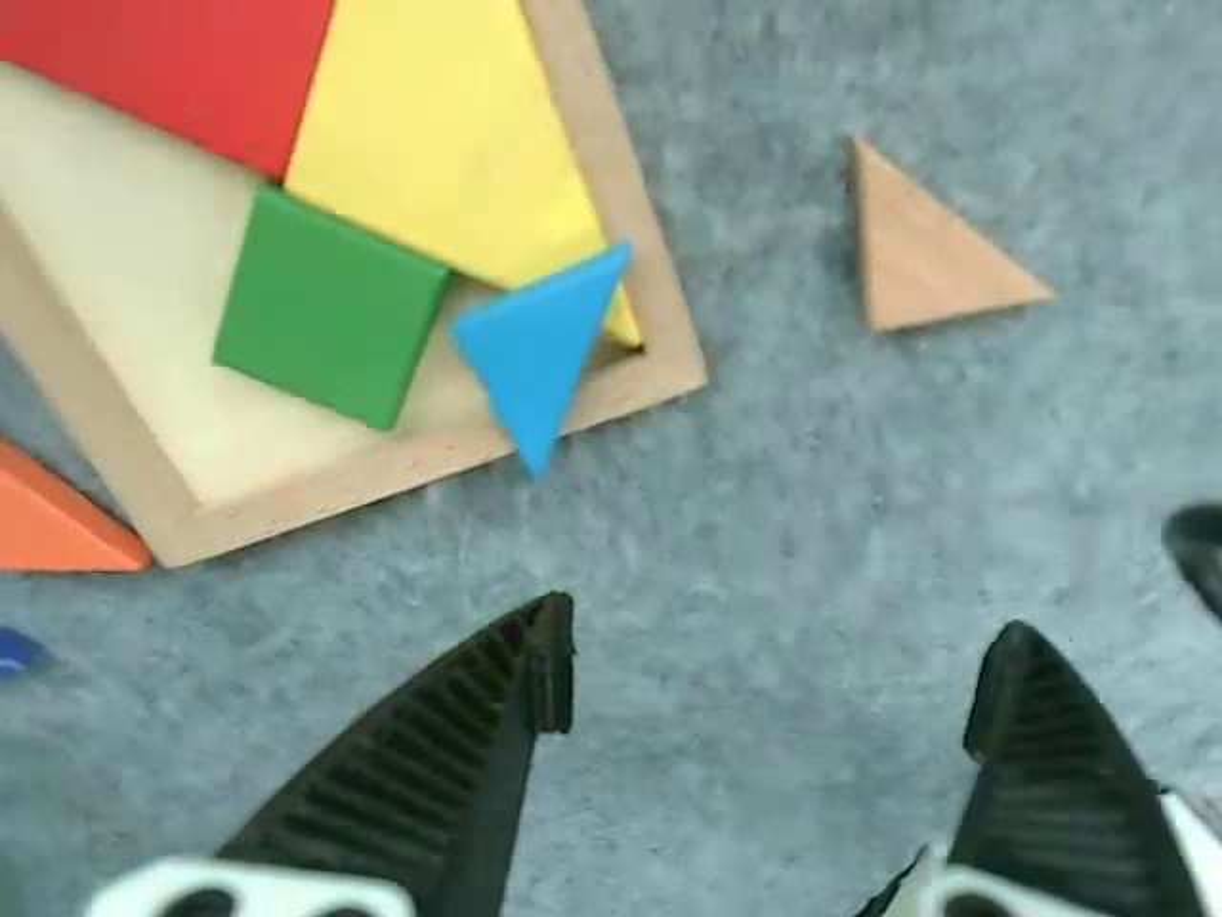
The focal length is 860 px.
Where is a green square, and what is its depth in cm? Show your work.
Pixel: (329, 304)
Endpoints: (235, 271), (422, 347)
Size in pixels = √((422 − 235)² + (347 − 271)²) = 202 px
Actual size ≈ 3.5 cm
Depth = focal length × actual size ÷ size in pixels = 860 × 3.5 ÷ 202 = 14.9 cm
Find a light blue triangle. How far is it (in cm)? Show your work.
Pixel: (537, 344)
Endpoints: (466, 313), (585, 360)
Size in pixels = √((585 − 466)² + (360 − 313)²) = 128 px
Actual size ≈ 2.2 cm
Depth = focal length × actual size ÷ size in pixels = 860 × 2.2 ÷ 128 = 14.8 cm
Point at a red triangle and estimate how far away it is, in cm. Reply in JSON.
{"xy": [193, 58], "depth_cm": 13.9}
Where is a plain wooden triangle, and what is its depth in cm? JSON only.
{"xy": [927, 251], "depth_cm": 15.3}
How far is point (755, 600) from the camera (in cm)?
19.5
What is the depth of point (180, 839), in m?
0.226
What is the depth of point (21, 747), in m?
0.212
